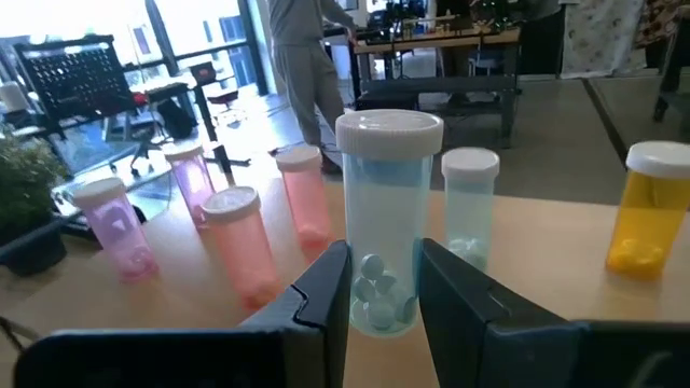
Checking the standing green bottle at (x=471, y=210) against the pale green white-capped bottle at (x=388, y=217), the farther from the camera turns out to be the standing green bottle.
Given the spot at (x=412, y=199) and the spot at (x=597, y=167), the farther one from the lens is the spot at (x=597, y=167).
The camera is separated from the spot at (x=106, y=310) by 19.5 centimeters.
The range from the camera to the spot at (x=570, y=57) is 429.4 centimeters.
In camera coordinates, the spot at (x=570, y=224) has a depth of 21.5 centimeters.
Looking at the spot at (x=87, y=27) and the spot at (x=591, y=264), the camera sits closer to the spot at (x=591, y=264).
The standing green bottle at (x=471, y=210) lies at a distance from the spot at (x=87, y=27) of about 437.4 centimeters.
